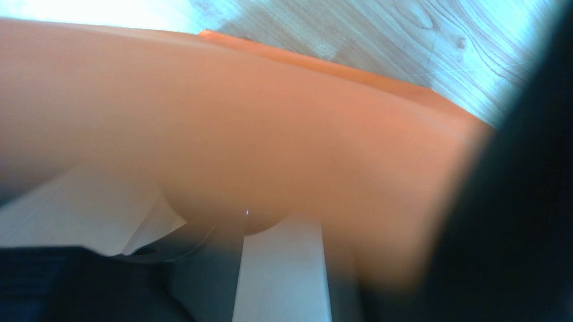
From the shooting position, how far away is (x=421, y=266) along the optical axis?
0.142 ft

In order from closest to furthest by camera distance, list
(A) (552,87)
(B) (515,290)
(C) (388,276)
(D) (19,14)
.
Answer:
(B) (515,290) < (C) (388,276) < (D) (19,14) < (A) (552,87)

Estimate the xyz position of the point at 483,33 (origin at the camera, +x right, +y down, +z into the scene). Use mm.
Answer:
(172, -108, 244)

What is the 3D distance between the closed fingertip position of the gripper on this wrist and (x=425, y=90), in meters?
0.19

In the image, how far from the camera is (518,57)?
0.831ft

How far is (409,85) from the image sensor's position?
0.863 feet

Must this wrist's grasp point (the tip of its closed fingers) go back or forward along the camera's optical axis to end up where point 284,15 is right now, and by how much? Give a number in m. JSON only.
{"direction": "forward", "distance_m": 0.088}

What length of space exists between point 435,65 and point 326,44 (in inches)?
3.97

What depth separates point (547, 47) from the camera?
250 millimetres

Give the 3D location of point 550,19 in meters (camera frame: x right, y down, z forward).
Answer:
(0.224, -0.117, 0.240)

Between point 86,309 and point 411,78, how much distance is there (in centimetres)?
28.2

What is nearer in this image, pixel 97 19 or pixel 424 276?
pixel 424 276

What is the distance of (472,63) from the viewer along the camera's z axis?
256 millimetres

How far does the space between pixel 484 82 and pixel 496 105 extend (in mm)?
30

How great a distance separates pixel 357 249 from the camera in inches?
3.13

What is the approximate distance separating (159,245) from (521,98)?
1.096 feet

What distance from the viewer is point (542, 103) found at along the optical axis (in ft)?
0.89

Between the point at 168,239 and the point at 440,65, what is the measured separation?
0.882 ft

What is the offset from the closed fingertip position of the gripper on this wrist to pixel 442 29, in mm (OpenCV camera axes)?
(136, -128, 93)

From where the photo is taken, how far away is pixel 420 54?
0.25 m

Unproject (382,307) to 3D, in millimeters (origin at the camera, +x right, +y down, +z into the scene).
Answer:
(22, 33, 63)

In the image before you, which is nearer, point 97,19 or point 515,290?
point 515,290

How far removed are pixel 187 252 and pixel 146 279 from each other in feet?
0.07

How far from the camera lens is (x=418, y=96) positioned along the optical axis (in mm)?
260

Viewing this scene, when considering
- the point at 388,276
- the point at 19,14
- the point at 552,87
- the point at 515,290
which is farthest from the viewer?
the point at 552,87

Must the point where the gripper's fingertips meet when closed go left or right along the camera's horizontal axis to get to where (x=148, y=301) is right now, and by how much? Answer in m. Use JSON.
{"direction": "left", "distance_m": 0.025}

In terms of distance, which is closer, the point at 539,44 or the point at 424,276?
the point at 424,276
